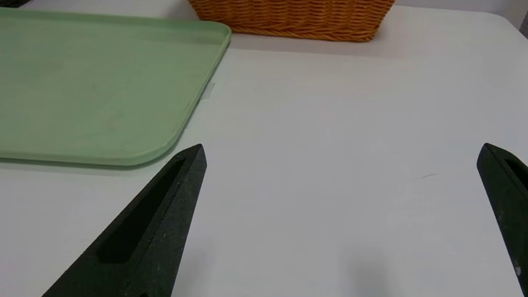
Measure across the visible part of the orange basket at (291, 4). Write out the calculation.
Real size ≈ 24.0 cm
Edges: (192, 7), (391, 7)
Size in the image = 391 − 192 = 199 px
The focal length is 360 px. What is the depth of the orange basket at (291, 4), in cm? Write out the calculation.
Depth = focal length × real size ÷ size in the image = 360 × 24.0 ÷ 199 = 43.4 cm
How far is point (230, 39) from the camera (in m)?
0.439
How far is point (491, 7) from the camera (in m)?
0.573
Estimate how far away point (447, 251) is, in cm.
22.0
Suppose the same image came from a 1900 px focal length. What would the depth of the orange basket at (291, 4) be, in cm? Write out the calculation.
Depth = focal length × real size ÷ size in the image = 1900 × 24.0 ÷ 199 = 229.1 cm
